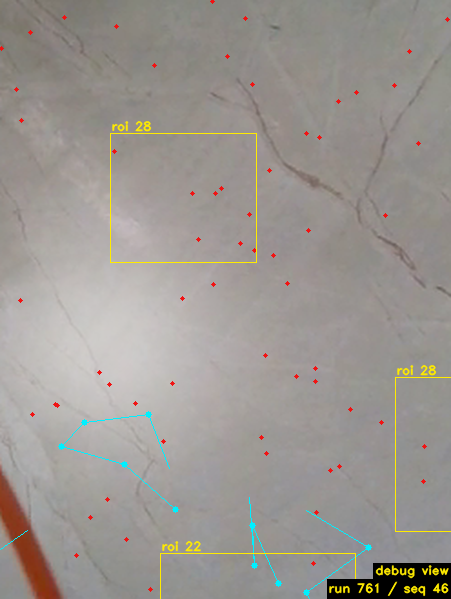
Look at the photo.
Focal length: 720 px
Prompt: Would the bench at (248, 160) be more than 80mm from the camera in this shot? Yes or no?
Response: Yes

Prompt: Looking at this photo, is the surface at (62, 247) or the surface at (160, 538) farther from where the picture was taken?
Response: surface at (160, 538)

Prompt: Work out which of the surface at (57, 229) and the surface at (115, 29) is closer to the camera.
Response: surface at (115, 29)

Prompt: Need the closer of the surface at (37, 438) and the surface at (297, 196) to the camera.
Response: surface at (297, 196)

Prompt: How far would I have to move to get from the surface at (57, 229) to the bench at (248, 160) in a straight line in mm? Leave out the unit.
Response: 41

